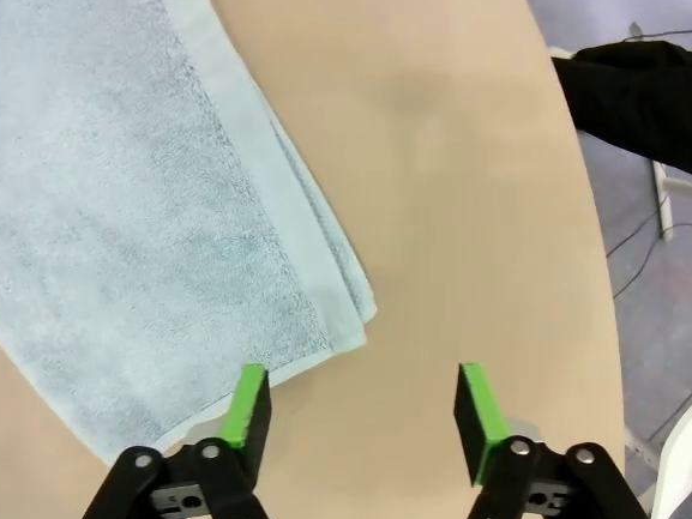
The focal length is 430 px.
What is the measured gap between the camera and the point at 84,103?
0.532 ft

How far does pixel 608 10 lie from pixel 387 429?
62.37 inches

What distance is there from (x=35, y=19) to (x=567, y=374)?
39.4cm

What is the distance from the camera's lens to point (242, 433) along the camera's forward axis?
10.2cm

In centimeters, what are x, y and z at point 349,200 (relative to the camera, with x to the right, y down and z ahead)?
(0.2, -2.8, 20.7)

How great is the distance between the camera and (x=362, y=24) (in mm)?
185

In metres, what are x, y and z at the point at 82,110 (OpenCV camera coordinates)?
(-0.118, -0.067, 0.163)

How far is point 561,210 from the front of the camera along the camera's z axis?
244 millimetres

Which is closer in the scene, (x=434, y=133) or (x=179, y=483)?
(x=179, y=483)

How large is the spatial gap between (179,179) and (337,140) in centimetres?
7.5

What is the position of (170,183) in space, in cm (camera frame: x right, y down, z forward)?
(-7.8, -3.4, 18.3)

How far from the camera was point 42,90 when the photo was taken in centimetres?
15.4

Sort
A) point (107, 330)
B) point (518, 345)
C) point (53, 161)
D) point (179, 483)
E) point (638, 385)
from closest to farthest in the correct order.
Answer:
1. point (179, 483)
2. point (53, 161)
3. point (107, 330)
4. point (518, 345)
5. point (638, 385)

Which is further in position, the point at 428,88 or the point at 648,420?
the point at 648,420

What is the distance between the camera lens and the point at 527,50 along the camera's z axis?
210mm

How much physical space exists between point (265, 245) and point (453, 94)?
0.396 ft

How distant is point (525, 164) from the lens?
22.8cm

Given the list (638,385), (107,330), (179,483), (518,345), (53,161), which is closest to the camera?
(179,483)

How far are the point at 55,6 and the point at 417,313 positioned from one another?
245 mm

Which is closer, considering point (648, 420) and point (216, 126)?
point (216, 126)

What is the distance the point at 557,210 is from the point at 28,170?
0.29 m

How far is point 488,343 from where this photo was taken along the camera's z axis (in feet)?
0.83

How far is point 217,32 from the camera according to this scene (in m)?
0.17
